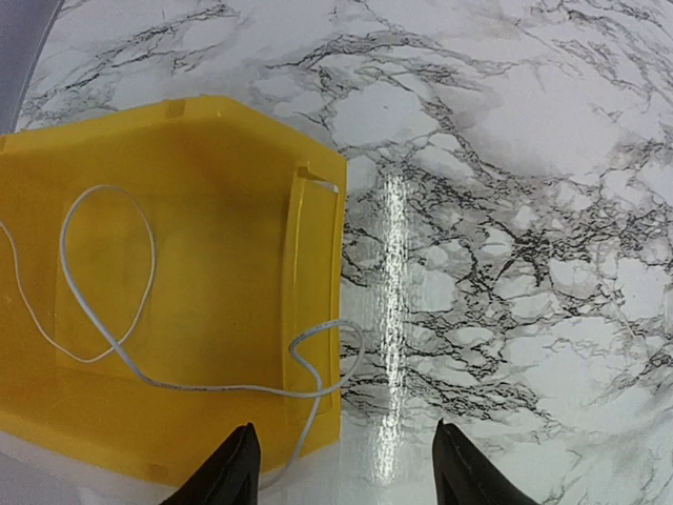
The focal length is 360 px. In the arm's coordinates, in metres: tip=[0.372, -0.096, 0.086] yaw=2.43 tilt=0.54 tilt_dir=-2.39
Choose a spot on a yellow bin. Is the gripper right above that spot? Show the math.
Yellow bin: pixel (242, 197)
Where the gripper would land: (340, 405)
Offset right in the image ≈ -0.046 m
Offset up in the image ≈ 0.092 m
Image right, in the arm's axes = (cos(yaw), sin(yaw)) = (cos(2.43), sin(2.43)) = (-0.757, 0.653)
Image up, in the arm's axes = (-sin(yaw), cos(yaw)) = (-0.653, -0.757)
Move = offset right · image right + offset up · image up = -0.046 · (-0.757, 0.653) + 0.092 · (-0.653, -0.757) = (-0.025, -0.100) m
New position = tip + move = (0.372, -0.096) + (-0.025, -0.100) = (0.347, -0.196) m
Length of the move = √((-0.025)² + (-0.100)²) = 0.103 m
Lined up (within 0.02 m)? 0.103 ≥ 0.02, so no
